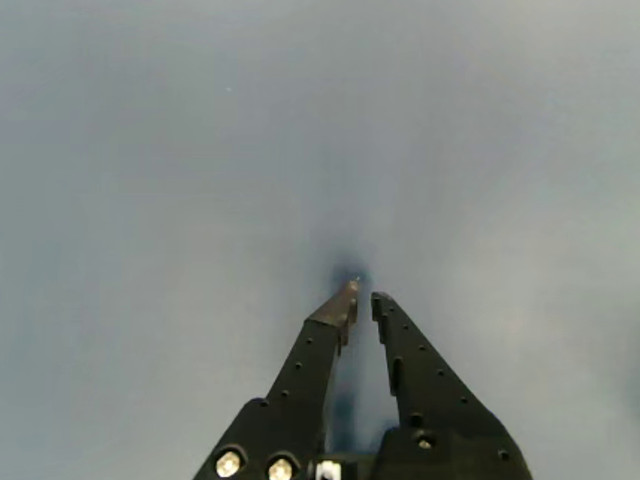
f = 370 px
From this vantage point, how far off is the surface at [123, 169] in centimetres? Round it. 17
Quick check: how far is the surface at [545, 449] from the surface at [232, 123] in centimetres? Round it. 20
Guess how far the surface at [500, 121] is from the lens. (Unit: centimetres) Round it. 16
i need the depth for the surface at [607, 462]
(Unit: centimetres) Round it. 17
